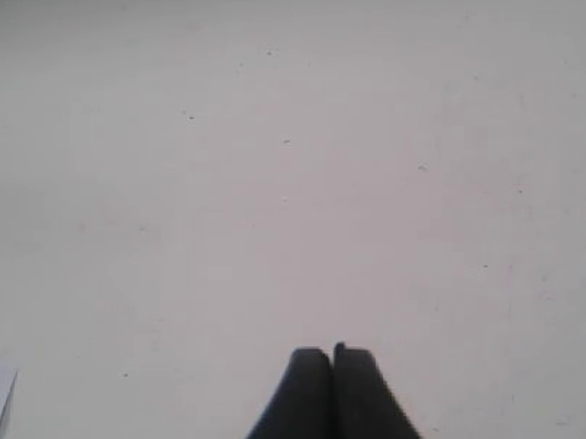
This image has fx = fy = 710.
Which is the more distant of point (155, 74) and point (51, 283)? -> Point (155, 74)
Under 240 millimeters from the camera, point (332, 65)? (Y/N) -> N
Next: point (83, 271) or point (514, 29), which is closer to the camera? -> Point (83, 271)
what depth is point (498, 260) at -> Roughly 306 millimeters
How far apart, point to point, are point (498, 260) and point (514, 29)? -> Roughly 197 millimeters
Give me the range from the camera to point (87, 332). -> Roughly 290 millimeters
